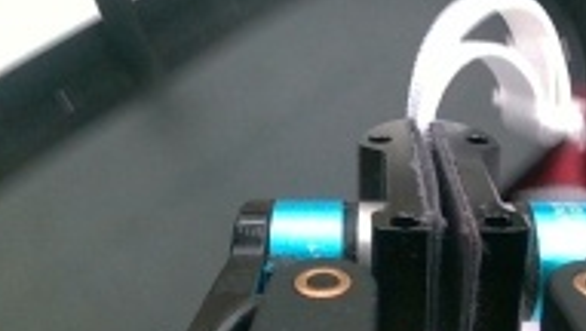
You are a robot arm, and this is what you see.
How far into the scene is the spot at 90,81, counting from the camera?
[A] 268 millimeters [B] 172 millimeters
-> [A] 268 millimeters
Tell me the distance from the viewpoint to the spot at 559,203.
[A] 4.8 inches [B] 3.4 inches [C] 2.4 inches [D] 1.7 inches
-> [B] 3.4 inches
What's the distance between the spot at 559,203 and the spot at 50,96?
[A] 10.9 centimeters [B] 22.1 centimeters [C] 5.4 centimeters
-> [B] 22.1 centimeters
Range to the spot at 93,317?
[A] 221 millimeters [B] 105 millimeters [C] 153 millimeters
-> [A] 221 millimeters
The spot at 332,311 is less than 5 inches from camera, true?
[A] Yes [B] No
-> [A] Yes
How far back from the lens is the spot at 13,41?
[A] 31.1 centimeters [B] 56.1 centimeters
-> [A] 31.1 centimeters
